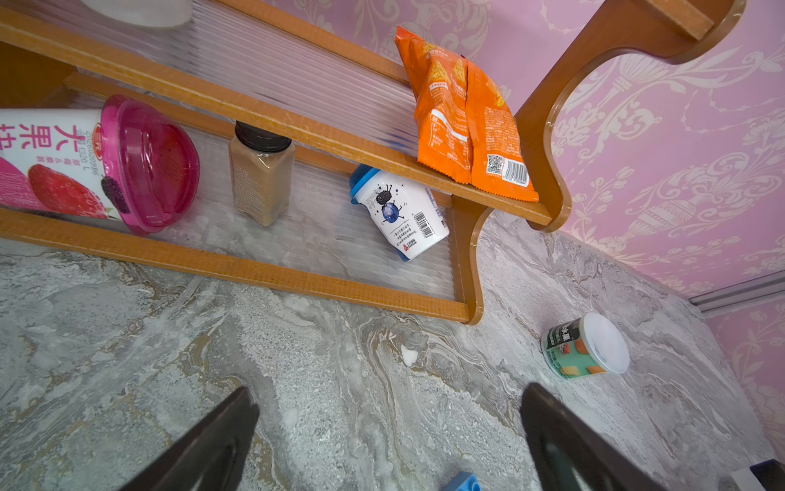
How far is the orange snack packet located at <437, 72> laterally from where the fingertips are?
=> 38 millimetres to the right or so.
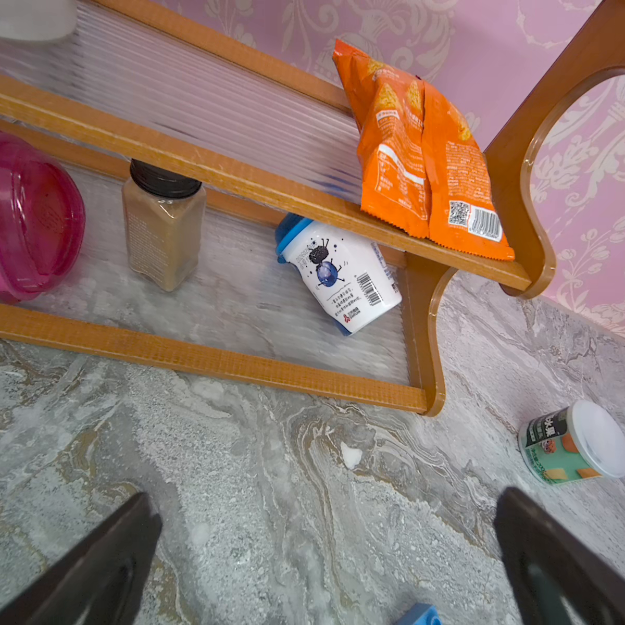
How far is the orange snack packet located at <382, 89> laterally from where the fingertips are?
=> 34 millimetres to the right or so.
